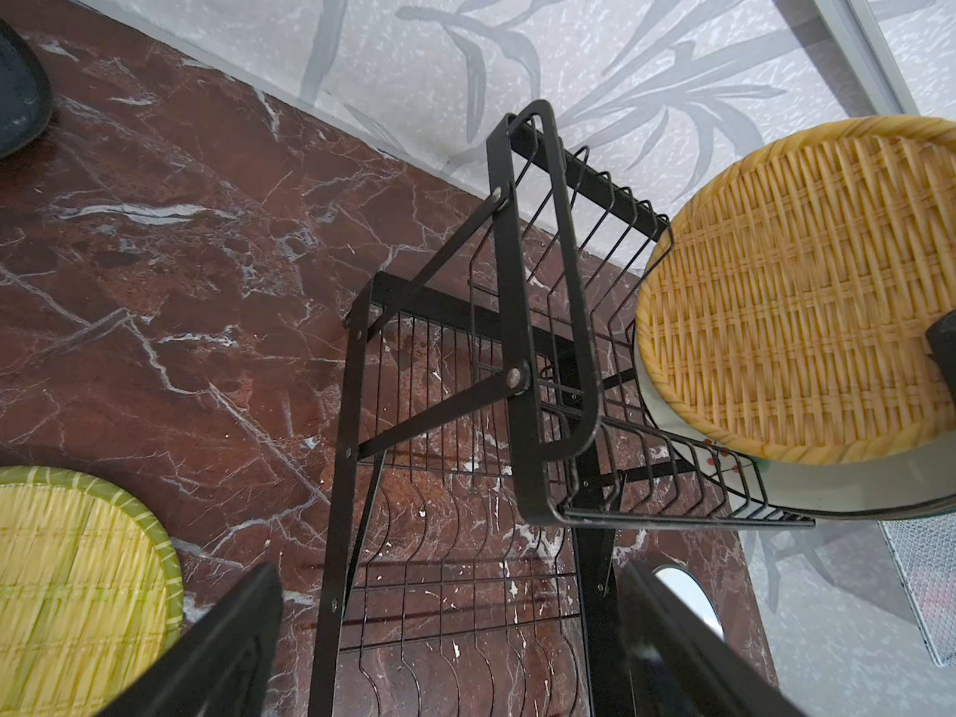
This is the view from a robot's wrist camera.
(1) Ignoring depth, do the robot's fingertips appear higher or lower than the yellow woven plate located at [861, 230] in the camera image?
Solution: Lower.
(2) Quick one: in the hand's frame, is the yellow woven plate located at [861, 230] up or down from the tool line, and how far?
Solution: Up: 47 millimetres.
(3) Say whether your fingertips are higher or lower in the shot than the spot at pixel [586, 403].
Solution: Lower.
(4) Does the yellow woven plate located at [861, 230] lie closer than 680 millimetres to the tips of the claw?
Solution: Yes.
